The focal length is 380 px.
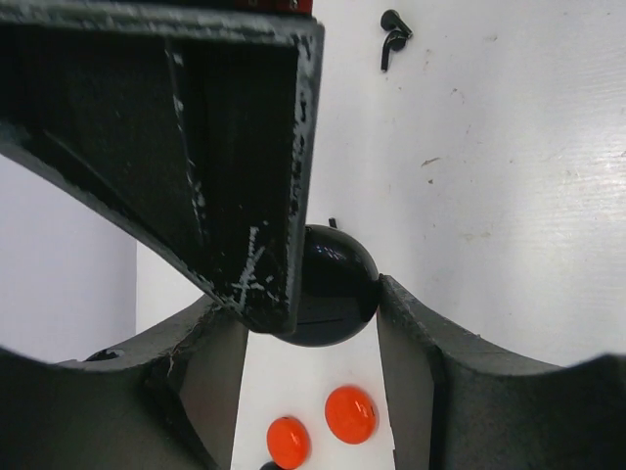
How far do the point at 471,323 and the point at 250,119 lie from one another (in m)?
0.267

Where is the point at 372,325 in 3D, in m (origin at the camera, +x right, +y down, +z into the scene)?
(0.052, 0.077, 0.341)

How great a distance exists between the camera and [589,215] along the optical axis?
0.245 meters

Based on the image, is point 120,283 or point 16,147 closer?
point 16,147

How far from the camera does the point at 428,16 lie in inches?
12.18

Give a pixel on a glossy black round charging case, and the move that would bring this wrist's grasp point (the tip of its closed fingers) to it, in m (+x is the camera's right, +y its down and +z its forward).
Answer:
[337,284], offset (0.008, -0.003, -0.021)

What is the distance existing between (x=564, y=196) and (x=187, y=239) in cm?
25.7

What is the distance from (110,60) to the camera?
6.8cm

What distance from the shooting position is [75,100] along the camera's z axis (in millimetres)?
72

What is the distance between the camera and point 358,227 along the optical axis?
350 mm

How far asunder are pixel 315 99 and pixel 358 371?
1.051 ft

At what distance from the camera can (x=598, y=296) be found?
0.242 meters

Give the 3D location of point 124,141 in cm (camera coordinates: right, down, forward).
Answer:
(-3.8, -2.0, 7.7)

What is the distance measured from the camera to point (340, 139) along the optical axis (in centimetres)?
36.2

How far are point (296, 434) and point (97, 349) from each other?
0.369 meters

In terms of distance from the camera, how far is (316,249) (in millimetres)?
128

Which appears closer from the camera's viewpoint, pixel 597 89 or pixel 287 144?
pixel 287 144
